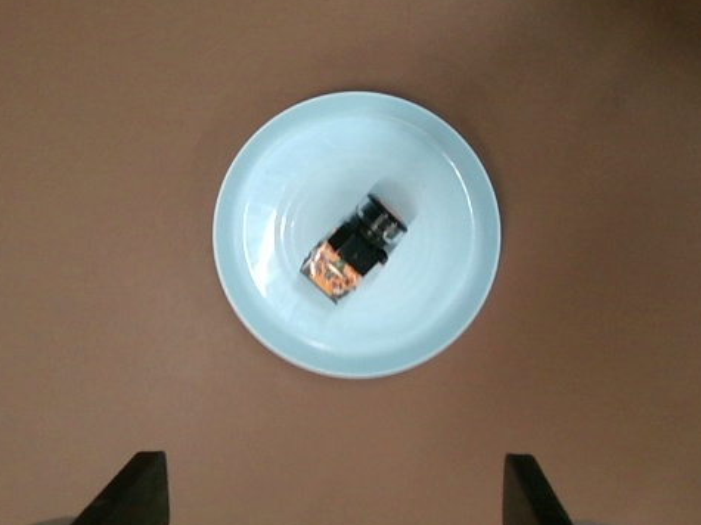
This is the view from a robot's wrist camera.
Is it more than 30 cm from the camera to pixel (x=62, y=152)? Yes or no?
Yes.
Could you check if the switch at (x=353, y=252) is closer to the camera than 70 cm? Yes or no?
Yes.
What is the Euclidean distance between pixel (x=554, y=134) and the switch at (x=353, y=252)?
Roughly 15.5 cm.
